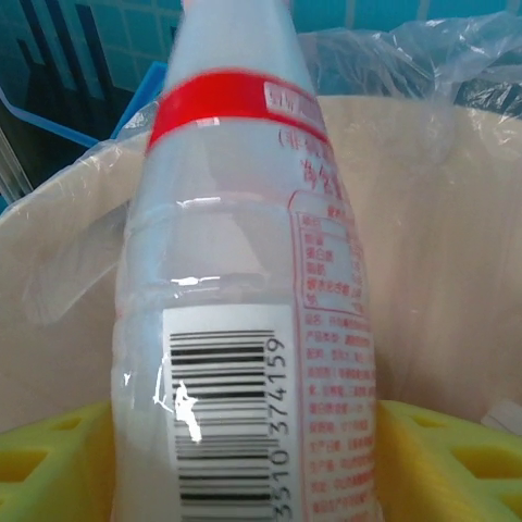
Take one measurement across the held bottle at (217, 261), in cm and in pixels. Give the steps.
Actual size ~ 4.9 cm
Endpoints: (120, 262), (362, 260)
Size in pixels = sqrt((362 - 120)**2 + (262 - 260)**2) = 242 px
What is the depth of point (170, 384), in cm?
7.0
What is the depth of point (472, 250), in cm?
19.2
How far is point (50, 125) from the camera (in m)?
0.515
